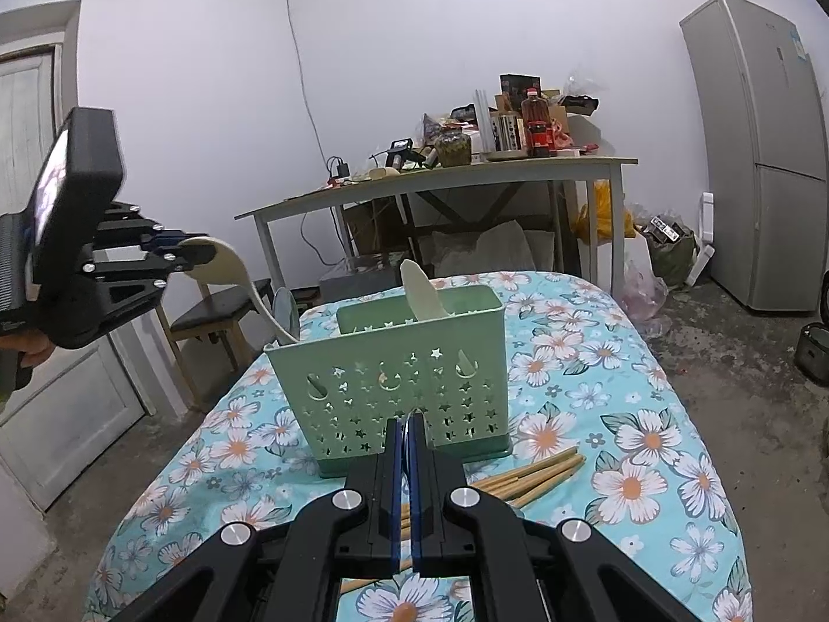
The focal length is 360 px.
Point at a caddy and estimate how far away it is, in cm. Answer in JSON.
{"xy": [388, 388], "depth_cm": 27.6}
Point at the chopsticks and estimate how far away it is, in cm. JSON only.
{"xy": [533, 474], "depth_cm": 27.0}
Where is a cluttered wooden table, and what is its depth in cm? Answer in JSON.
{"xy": [463, 180], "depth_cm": 83.0}
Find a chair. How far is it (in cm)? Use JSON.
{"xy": [212, 311], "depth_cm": 122.3}
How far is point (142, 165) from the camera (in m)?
1.099
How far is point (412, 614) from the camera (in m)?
0.185
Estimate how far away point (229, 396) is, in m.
0.467
